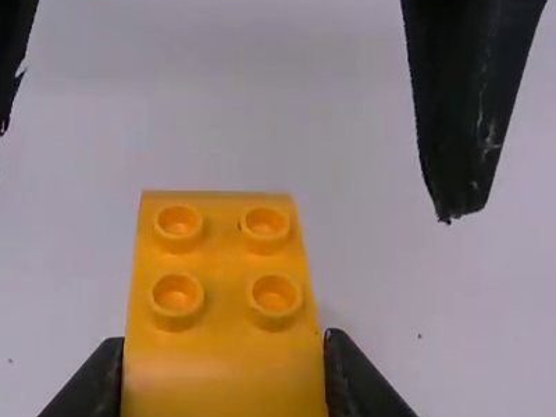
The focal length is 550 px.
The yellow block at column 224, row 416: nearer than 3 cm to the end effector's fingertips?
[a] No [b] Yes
b
